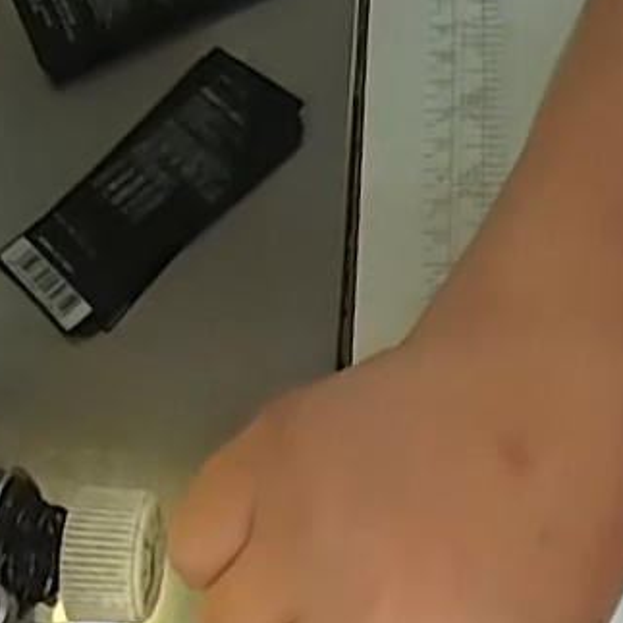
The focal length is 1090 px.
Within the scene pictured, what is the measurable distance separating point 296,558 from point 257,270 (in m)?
0.118

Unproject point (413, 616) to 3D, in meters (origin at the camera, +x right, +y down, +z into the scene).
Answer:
(0.019, 0.056, 0.199)

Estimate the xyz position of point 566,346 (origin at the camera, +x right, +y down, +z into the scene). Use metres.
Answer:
(0.053, 0.007, 0.233)

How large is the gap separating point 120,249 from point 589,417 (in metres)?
0.146

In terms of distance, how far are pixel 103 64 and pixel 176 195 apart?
0.053 metres

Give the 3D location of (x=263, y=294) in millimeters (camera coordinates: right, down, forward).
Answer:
(-14, -5, 310)

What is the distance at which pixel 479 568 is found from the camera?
207 mm

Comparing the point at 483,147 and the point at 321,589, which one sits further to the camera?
the point at 483,147

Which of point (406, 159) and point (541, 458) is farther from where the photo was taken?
point (406, 159)

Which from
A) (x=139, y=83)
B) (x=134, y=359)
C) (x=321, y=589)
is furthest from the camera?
(x=139, y=83)

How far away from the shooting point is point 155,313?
30.8cm

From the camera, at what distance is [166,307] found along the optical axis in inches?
12.15

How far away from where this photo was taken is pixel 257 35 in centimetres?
33.4

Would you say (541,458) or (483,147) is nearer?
(541,458)

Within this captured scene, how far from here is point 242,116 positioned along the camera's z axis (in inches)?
12.77

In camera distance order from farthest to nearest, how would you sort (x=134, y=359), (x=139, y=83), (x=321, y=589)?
(x=139, y=83)
(x=134, y=359)
(x=321, y=589)

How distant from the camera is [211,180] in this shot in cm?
31.9

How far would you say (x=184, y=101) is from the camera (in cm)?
32.9

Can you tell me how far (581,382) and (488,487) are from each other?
3.2 centimetres

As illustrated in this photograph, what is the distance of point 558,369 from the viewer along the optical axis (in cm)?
23.1

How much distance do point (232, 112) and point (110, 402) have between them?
3.67 inches

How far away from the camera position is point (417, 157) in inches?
12.76

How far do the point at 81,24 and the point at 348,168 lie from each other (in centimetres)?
9.7
